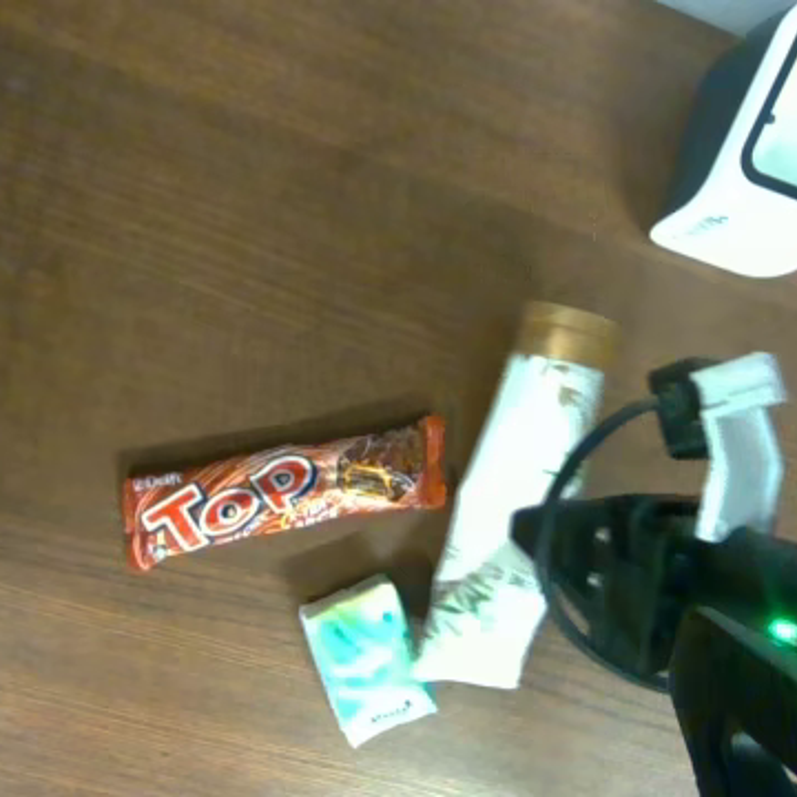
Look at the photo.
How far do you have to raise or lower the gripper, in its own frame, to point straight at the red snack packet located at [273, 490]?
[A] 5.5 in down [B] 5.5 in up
[A]

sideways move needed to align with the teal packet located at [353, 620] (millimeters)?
16 mm right

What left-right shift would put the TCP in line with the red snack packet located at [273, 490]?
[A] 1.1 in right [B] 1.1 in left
[B]

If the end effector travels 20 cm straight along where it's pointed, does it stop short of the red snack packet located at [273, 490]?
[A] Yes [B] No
[A]

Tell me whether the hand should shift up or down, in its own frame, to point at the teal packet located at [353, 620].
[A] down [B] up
[A]

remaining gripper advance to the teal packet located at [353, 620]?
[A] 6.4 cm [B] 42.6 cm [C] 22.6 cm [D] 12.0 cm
[C]

